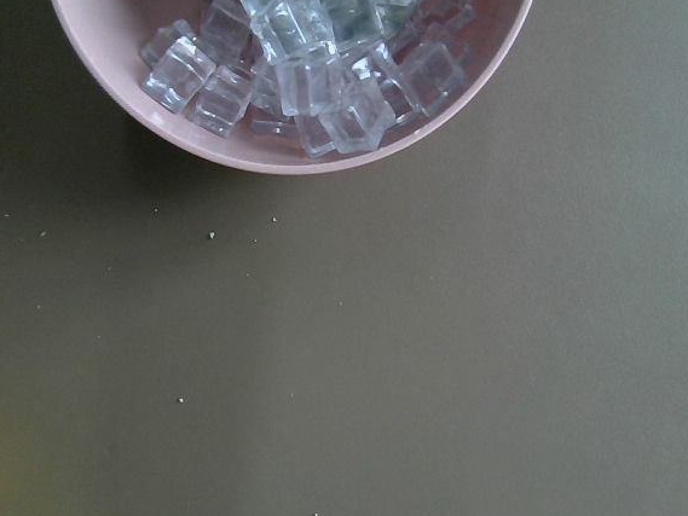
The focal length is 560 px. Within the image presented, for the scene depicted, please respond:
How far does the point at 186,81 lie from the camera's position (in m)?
0.251

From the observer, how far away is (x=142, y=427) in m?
0.339

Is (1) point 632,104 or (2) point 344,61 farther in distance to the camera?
(1) point 632,104

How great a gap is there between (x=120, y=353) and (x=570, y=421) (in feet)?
0.885

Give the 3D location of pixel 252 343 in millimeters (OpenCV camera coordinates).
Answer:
(-54, 51, 332)

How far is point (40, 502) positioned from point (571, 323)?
13.31 inches

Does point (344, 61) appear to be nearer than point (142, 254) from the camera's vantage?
Yes

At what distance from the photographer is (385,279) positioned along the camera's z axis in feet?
1.068

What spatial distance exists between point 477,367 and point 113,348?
21.6 centimetres

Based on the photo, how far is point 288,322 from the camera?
330 millimetres

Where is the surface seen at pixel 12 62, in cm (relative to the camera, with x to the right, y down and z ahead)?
(-19.0, -11.2, 32.2)

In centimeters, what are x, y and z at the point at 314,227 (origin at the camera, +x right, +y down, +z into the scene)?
(-1.7, -1.8, 32.4)

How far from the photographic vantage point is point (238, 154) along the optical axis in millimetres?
242

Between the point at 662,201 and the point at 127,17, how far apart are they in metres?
0.300

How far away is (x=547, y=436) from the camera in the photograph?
33.0 cm

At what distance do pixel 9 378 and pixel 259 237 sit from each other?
0.174m

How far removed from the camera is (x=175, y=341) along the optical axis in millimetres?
333

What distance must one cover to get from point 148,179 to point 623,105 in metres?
0.274

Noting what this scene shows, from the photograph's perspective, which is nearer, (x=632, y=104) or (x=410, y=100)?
(x=410, y=100)

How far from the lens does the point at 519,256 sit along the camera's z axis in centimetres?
32.1

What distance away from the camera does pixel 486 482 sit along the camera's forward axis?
0.334 metres
